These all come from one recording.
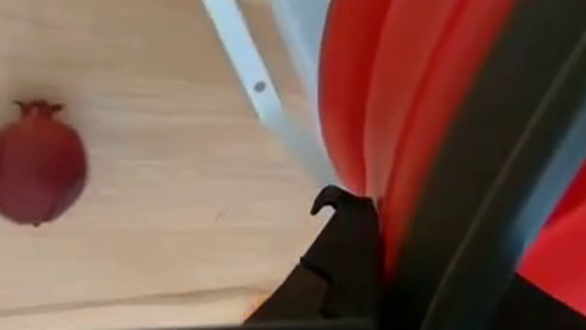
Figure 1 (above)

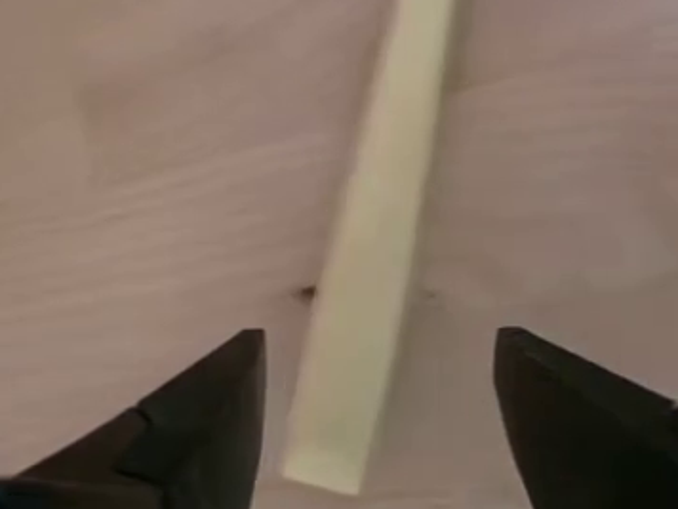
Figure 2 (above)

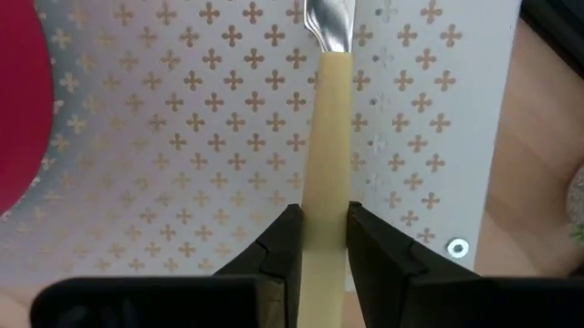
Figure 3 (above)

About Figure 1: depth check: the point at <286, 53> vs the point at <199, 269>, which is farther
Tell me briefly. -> I think the point at <199, 269>.
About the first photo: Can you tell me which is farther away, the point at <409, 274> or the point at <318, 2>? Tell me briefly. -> It would be the point at <318, 2>.
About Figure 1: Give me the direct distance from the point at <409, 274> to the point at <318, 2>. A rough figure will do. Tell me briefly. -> Close to 107mm.
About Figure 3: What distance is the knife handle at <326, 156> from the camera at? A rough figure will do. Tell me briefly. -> Roughly 100mm.
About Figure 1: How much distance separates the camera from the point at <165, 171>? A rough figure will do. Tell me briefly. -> Its depth is about 327mm.
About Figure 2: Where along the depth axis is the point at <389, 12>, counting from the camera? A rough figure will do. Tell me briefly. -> Maybe 127mm.
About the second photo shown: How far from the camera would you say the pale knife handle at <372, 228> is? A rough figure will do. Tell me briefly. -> It's 135mm away.
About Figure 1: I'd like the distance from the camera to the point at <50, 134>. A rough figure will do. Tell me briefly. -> Its depth is about 260mm.
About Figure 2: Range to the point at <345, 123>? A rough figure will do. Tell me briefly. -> I'd say 135mm.
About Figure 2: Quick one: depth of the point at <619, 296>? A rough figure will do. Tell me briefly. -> The point at <619, 296> sits about 136mm away.
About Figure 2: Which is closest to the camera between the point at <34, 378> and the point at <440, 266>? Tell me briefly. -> That's the point at <440, 266>.
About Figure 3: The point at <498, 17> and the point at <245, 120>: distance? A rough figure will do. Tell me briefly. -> They're about 95mm apart.
